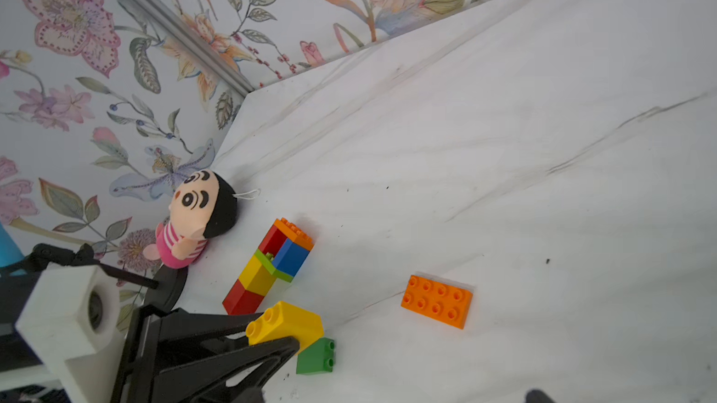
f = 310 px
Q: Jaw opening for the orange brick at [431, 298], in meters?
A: Probably around 0.031 meters.
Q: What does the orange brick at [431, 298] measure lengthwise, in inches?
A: I'd put the orange brick at [431, 298] at 2.5 inches.
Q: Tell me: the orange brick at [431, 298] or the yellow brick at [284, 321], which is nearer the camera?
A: Should be the yellow brick.
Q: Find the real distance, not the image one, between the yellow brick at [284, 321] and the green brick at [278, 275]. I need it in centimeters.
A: ~22.5 centimeters
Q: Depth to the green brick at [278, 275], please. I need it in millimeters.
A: Somewhere near 401 millimeters.
